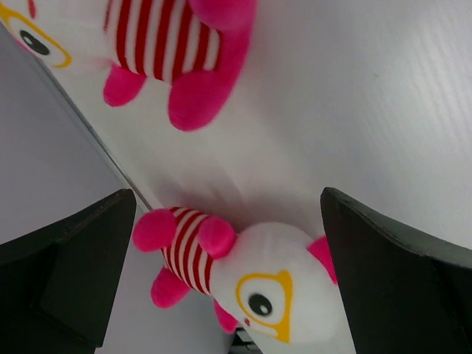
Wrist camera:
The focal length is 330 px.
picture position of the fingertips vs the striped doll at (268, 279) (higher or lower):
higher
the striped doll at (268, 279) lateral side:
right
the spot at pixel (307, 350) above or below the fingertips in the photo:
below
